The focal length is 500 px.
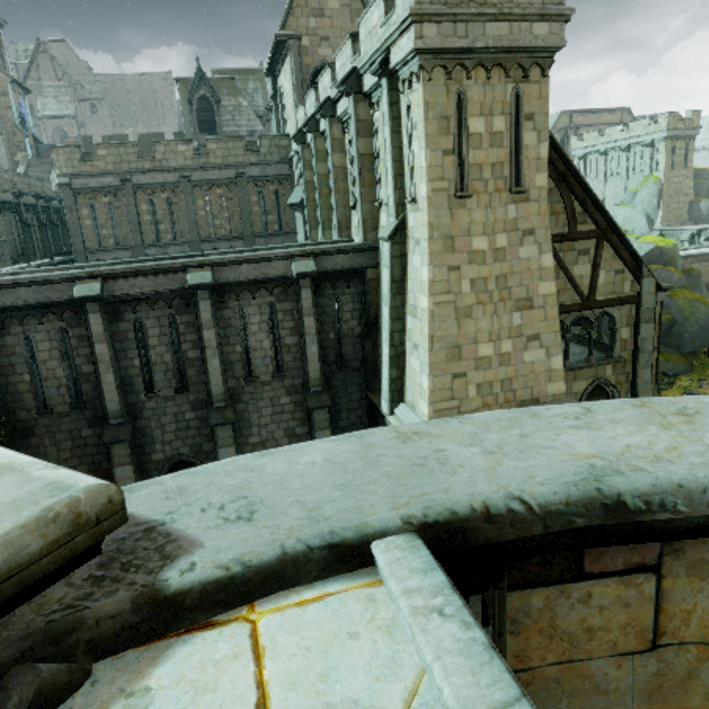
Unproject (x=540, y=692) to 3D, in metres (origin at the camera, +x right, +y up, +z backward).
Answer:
(0.81, -1.48, -2.28)

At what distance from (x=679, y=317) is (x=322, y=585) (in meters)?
37.7

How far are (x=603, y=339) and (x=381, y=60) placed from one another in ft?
45.3

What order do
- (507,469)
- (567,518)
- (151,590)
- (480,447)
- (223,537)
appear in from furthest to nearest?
(480,447) → (507,469) → (567,518) → (223,537) → (151,590)

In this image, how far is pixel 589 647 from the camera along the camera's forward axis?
2.24 m

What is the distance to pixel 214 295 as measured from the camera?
16.0 meters

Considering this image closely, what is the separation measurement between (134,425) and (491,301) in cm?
1188

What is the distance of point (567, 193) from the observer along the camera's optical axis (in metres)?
16.1

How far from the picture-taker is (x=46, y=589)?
157cm

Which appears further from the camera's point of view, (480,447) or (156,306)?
(156,306)

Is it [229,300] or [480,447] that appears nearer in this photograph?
[480,447]

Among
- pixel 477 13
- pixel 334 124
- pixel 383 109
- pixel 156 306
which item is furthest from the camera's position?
pixel 334 124

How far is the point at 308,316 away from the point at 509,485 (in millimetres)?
14869

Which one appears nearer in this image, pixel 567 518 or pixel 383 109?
pixel 567 518

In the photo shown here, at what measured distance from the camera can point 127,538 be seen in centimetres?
180

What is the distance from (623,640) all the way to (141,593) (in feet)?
6.62

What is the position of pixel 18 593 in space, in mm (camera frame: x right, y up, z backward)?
(-1000, -707, -1490)

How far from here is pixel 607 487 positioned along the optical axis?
192cm

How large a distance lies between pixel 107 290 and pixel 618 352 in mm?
17336

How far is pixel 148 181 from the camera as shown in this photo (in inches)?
1113

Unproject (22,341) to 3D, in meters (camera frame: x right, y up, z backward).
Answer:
(-10.02, 0.42, -14.90)

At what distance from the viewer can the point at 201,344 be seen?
52.0 ft

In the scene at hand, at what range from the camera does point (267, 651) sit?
4.78 ft
